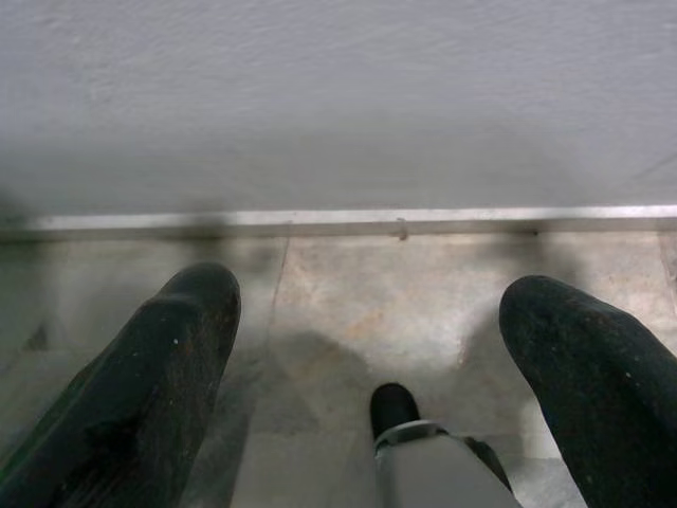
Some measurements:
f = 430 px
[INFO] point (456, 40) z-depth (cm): 21.7
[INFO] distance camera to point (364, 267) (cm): 63.0
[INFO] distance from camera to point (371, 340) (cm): 61.7
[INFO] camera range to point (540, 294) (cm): 8.8
